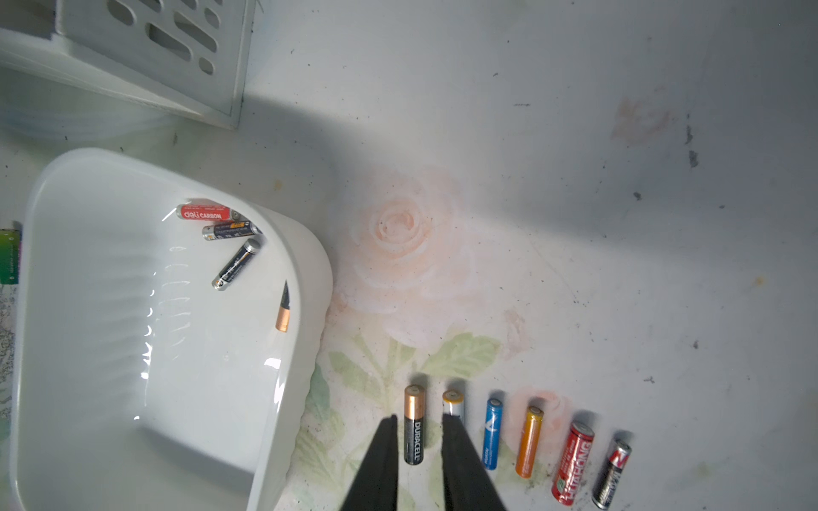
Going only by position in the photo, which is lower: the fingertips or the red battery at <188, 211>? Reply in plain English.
The fingertips are lower in the photo.
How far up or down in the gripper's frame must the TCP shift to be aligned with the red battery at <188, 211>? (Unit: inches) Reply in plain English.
The gripper's vertical error to the red battery at <188, 211>, expressed in its own frame, is 1.1 in up.
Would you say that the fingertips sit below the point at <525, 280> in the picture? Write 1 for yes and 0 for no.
1.
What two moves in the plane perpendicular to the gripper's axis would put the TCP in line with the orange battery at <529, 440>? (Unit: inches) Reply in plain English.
The sideways and vertical offset from the gripper's axis to the orange battery at <529, 440> is 3.0 in right and 3.6 in down.
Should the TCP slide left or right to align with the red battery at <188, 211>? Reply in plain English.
To line up with the red battery at <188, 211>, the gripper must shift left.
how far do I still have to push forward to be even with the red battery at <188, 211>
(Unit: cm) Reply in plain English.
Measured along the approach axis, the fingertips are short of the red battery at <188, 211> by 13.1 cm.
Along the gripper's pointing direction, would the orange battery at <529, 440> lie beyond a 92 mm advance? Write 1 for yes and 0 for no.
0
